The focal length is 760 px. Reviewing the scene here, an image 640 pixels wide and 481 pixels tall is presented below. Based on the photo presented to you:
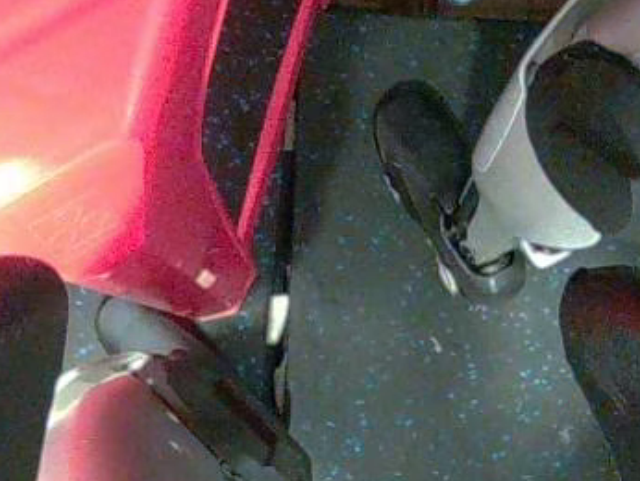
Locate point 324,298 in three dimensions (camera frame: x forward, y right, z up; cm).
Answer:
(66.4, 0.2, -5.1)

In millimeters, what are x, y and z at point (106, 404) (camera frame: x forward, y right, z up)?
(245, -72, -55)

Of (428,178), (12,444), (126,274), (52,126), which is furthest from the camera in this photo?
(428,178)

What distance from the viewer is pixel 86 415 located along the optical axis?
0.773ft

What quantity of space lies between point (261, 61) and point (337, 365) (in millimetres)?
275

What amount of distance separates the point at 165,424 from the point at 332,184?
432 millimetres

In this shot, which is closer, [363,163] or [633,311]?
[633,311]

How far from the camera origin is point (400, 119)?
640 millimetres

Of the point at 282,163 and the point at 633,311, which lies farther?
the point at 282,163

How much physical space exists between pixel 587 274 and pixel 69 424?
7.00 inches

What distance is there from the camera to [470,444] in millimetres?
686

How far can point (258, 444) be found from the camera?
0.915ft

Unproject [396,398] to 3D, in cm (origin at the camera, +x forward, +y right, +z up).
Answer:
(67.6, 6.6, -14.0)

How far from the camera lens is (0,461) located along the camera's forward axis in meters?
0.073

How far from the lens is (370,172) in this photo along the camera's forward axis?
0.659 m

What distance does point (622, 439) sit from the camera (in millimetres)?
93

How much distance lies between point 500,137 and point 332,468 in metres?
0.374

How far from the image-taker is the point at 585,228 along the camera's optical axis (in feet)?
1.192

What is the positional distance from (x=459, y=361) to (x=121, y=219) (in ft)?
1.637

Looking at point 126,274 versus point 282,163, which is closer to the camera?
point 126,274

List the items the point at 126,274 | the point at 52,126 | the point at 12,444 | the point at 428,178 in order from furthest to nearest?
1. the point at 428,178
2. the point at 126,274
3. the point at 52,126
4. the point at 12,444

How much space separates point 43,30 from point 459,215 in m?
0.443

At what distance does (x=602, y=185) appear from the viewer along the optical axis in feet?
0.948
